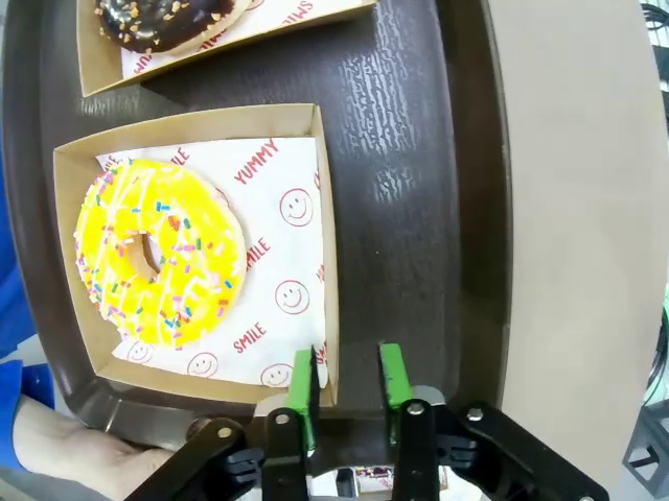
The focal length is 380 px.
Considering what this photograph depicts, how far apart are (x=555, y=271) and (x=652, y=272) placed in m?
0.15

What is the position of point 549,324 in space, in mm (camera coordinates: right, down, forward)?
(241, 76, 371)

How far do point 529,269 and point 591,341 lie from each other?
133mm

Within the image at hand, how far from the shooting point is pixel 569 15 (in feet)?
0.96

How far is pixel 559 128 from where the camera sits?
1.065 ft

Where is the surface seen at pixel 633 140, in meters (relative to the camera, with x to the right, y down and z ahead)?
(0.333, -0.128, 0.311)

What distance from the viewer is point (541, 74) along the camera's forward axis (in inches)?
12.39

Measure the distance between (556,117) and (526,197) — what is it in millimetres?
92

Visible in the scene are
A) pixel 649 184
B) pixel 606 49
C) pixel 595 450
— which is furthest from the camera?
pixel 595 450

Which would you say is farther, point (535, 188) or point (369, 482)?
point (369, 482)

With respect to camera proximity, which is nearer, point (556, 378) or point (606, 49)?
point (606, 49)

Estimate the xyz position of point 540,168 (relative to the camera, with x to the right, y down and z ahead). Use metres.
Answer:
(0.210, -0.089, 0.338)

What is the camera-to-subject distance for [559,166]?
334mm

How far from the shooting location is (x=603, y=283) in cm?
35.2

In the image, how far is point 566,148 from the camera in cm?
32.8

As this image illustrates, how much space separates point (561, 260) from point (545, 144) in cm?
12.4

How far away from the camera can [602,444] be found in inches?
15.61

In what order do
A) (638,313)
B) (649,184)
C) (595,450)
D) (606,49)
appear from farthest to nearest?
(595,450) → (638,313) → (649,184) → (606,49)

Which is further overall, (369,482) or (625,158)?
(369,482)

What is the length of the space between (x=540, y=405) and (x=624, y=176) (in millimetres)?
289

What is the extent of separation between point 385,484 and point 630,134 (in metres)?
0.52

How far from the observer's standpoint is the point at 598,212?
1.104ft

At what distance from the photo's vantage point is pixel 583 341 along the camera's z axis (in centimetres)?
37.0
